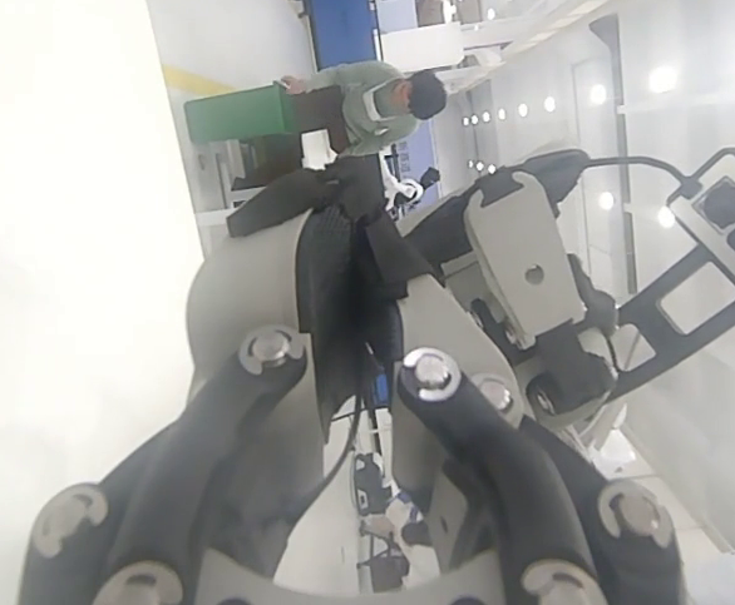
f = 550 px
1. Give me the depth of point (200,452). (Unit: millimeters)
about 83 millimeters
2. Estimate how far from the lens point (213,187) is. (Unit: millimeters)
about 2793 millimeters
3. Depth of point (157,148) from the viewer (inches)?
about 24.9 inches
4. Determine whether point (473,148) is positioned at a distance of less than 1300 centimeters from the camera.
yes
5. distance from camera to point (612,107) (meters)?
about 6.434 meters
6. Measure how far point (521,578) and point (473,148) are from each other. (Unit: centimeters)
about 788.1 centimeters
